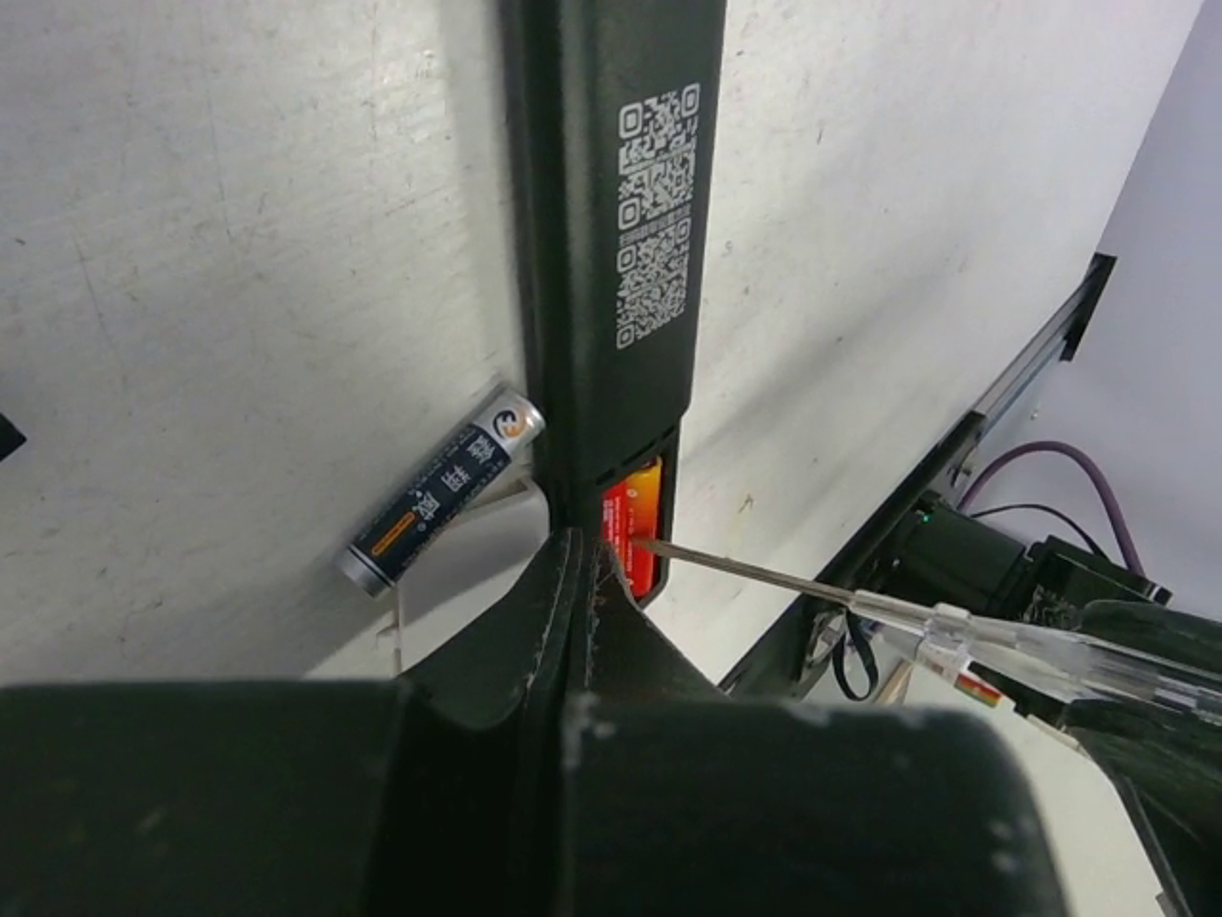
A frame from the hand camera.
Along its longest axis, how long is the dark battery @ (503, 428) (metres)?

About 0.042m

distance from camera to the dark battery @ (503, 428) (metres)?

About 0.132m

